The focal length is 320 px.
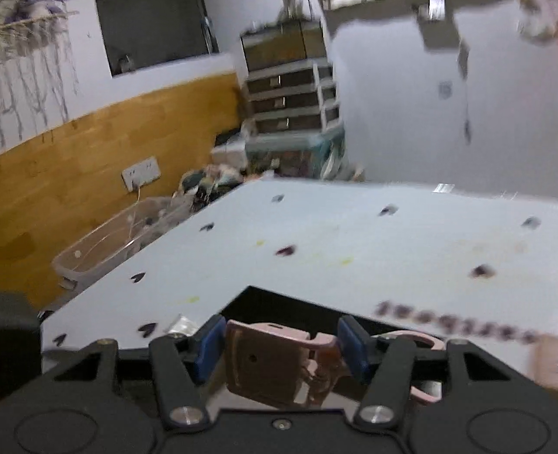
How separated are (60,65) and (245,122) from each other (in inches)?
36.46

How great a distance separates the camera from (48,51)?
0.803m

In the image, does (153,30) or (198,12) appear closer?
(153,30)

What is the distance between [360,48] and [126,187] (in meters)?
1.087

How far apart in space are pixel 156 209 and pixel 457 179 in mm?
1122

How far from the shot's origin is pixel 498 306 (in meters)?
0.291

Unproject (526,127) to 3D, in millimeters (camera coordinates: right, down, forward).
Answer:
(912, -382, 901)

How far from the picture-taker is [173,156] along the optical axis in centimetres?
132.3

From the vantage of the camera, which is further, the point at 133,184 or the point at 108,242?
the point at 133,184

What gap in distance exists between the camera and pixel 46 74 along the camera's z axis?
0.821m

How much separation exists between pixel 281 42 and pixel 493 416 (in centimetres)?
135.4

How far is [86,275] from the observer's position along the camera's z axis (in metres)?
0.601

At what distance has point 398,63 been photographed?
3.613 ft

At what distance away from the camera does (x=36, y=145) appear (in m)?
0.844

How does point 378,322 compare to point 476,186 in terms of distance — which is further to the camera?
point 476,186

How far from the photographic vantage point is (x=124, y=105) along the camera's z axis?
1099mm

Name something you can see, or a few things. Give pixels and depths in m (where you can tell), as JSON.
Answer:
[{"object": "clear bin", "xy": [112, 240]}, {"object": "black box", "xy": [278, 301], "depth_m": 0.298}]

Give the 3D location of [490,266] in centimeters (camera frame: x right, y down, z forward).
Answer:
(27.4, 4.8, 35.2)
